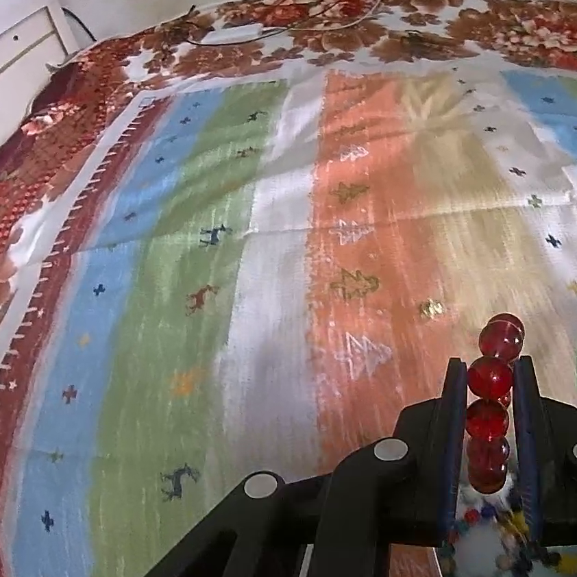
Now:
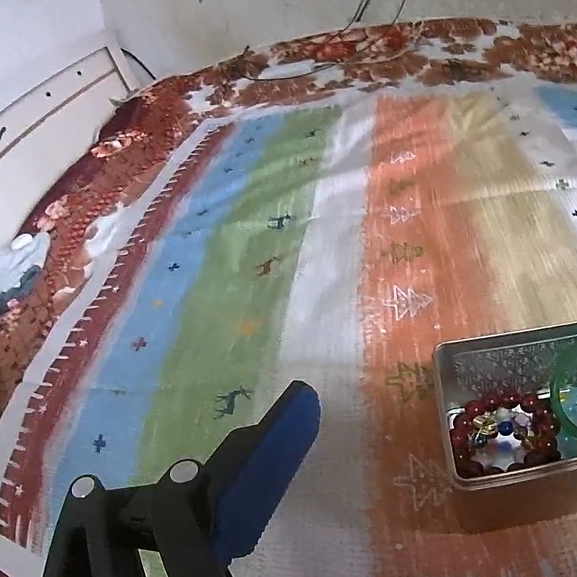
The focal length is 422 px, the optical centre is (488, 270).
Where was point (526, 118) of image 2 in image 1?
[493, 110]
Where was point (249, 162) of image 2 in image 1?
[183, 149]
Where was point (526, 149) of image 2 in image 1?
[493, 150]
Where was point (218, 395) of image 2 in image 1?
[163, 473]
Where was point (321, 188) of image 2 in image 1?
[260, 191]
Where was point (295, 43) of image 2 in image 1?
[244, 4]
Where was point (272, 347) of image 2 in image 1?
[214, 415]
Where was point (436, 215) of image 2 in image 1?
[392, 234]
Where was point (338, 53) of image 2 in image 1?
[289, 17]
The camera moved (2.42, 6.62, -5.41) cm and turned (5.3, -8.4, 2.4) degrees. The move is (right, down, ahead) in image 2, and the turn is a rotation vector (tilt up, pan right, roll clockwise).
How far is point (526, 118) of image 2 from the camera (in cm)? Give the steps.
In image 1: (493, 110)
Lens distortion: too large to triangulate
Estimated depth ≈ 65.1 cm
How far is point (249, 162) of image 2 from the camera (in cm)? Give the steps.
In image 1: (183, 149)
Lens distortion: too large to triangulate
Estimated depth ≈ 56.6 cm
